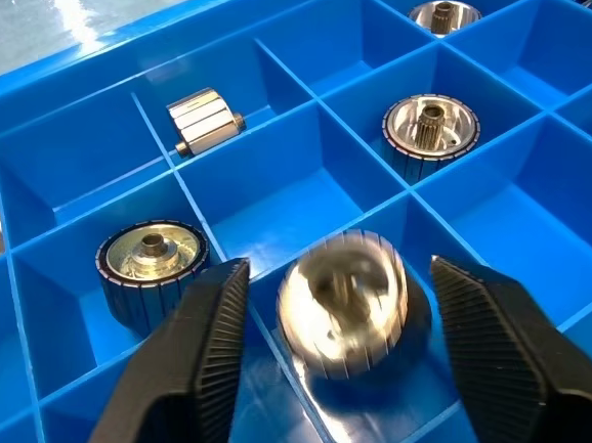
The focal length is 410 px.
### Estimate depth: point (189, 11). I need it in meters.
0.153 m

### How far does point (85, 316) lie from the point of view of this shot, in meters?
0.143 m

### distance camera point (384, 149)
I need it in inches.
6.1 in

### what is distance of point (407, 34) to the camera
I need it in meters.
0.170 m

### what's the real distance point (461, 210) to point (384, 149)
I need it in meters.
0.036 m

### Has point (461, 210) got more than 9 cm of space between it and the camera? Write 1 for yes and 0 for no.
1

